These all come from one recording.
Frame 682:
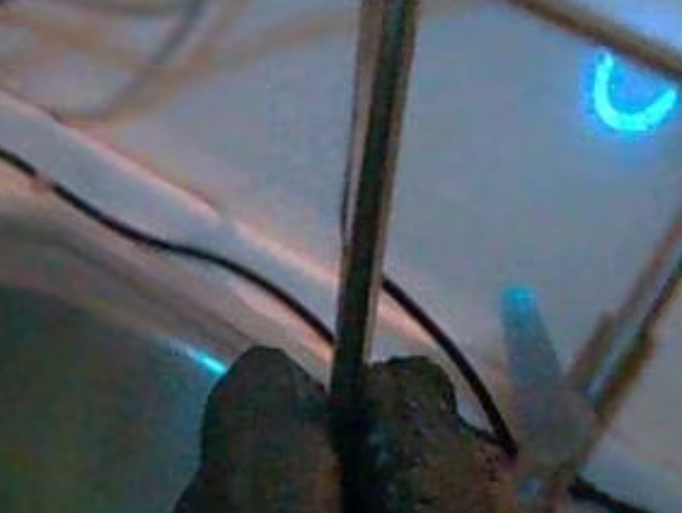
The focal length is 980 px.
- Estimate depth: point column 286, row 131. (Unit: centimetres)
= 50.3
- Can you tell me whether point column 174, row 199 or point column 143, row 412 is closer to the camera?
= point column 143, row 412
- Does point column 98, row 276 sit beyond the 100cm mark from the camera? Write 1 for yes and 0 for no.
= 0
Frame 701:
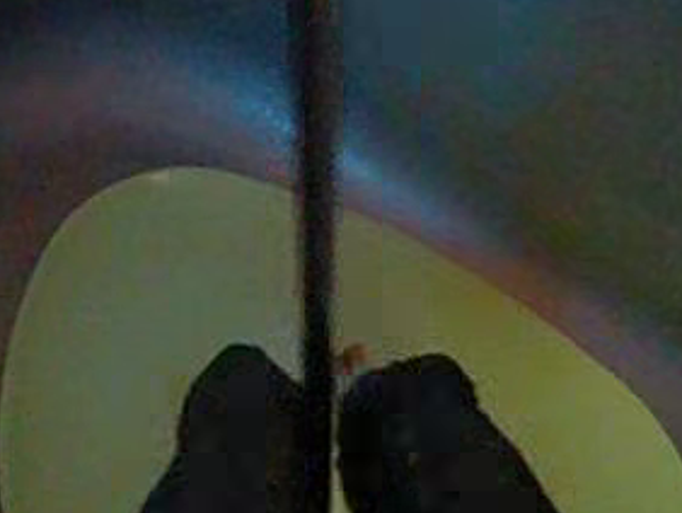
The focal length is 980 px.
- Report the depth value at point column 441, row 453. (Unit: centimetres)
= 7.7
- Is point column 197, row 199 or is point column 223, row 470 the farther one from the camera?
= point column 197, row 199
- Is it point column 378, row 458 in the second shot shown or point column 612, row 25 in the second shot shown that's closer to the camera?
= point column 378, row 458 in the second shot shown
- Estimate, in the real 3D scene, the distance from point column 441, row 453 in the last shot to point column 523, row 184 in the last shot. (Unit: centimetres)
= 27.0
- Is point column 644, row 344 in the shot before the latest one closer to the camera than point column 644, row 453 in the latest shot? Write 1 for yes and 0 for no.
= 0
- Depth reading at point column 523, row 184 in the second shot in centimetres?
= 33.9
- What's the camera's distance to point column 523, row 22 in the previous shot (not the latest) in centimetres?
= 46.9
